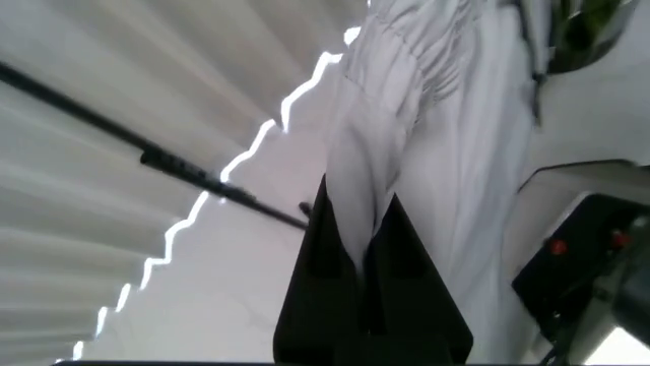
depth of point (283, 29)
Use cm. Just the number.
122
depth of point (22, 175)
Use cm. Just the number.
99
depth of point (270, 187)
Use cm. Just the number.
135
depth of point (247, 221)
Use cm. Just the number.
135
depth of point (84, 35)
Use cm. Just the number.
89
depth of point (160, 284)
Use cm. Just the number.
144
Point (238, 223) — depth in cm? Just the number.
136
